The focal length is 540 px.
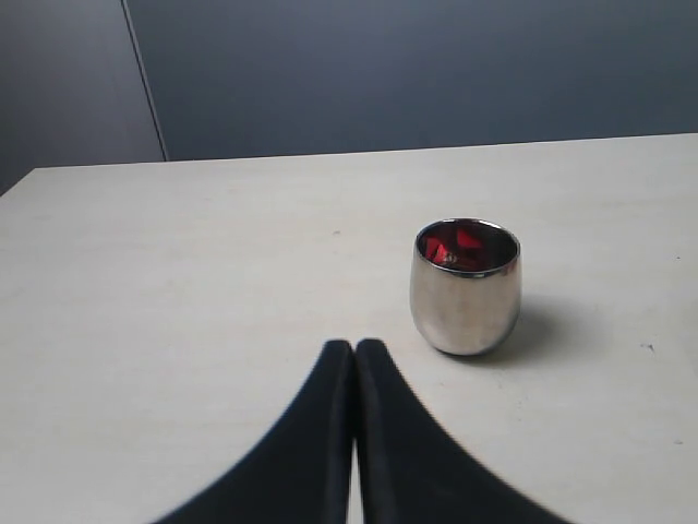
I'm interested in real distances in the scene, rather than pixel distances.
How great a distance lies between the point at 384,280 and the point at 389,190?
0.182 meters

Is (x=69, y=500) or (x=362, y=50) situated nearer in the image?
(x=69, y=500)

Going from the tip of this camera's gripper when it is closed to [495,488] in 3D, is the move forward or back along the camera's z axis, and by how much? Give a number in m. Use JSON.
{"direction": "back", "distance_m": 0.053}

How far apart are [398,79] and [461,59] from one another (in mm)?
111

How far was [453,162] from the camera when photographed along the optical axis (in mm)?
695

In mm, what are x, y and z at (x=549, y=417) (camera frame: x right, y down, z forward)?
(128, 114, 344)

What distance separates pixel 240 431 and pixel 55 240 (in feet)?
1.152

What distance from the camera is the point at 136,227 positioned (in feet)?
1.935

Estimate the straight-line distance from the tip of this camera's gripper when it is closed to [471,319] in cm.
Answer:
25.4

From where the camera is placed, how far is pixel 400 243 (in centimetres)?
52.8

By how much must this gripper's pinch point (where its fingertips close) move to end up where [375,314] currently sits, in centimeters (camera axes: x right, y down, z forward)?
(2.2, 3.1, 31.7)

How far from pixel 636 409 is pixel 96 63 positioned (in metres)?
0.939

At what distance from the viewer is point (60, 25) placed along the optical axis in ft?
2.922

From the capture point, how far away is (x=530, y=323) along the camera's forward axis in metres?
0.420

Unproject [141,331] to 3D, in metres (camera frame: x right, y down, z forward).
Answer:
(-0.167, 0.076, 0.438)

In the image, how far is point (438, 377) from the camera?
375 millimetres

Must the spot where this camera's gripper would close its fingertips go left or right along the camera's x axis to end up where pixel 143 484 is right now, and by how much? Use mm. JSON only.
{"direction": "left", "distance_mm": 122}

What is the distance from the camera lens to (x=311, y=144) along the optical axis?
3.341 ft

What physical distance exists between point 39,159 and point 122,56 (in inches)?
10.38

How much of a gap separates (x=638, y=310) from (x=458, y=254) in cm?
14.8

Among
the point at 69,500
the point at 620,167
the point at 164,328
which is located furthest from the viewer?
the point at 620,167

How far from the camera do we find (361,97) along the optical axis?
96.1 centimetres

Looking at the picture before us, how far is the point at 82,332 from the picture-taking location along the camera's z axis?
0.441 metres

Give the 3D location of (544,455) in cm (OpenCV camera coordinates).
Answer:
(11.7, 12.9, 32.0)

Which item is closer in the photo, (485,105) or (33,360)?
(33,360)

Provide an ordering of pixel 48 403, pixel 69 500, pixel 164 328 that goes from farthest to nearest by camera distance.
pixel 164 328
pixel 48 403
pixel 69 500

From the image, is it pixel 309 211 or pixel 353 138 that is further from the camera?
pixel 353 138
